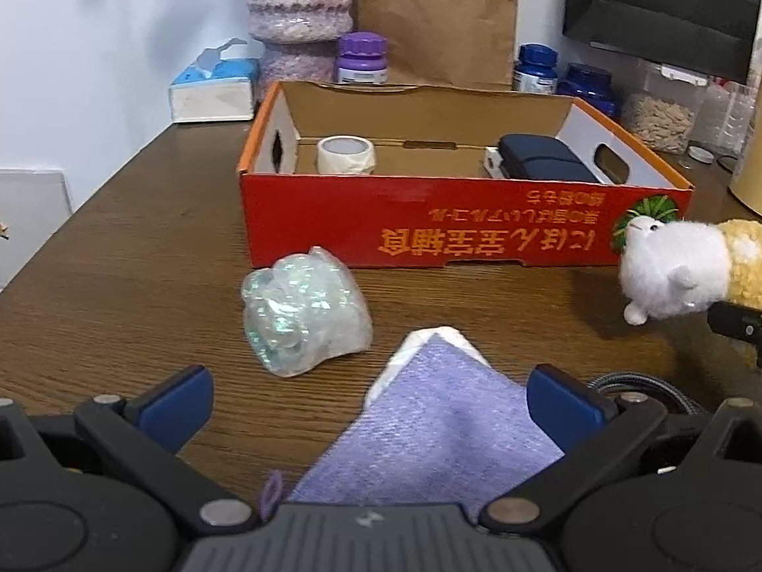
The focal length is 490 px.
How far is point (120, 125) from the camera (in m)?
0.758
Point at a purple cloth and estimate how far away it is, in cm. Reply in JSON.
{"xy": [441, 435], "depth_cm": 20.4}
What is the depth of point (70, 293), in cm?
29.5
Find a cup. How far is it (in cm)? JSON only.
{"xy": [306, 319], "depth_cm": 22.9}
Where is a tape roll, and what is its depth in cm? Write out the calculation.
Pixel: (347, 156)
Endpoints: (316, 155), (375, 155)
Apparent span = 375 - 316 = 59 px
Real span ≈ 5.3 cm
Depth = focal length × real span / apparent span = 490 × 5.3 / 59 = 44.0 cm
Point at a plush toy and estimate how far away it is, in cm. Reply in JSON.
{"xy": [698, 270], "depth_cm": 23.0}
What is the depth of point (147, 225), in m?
0.371
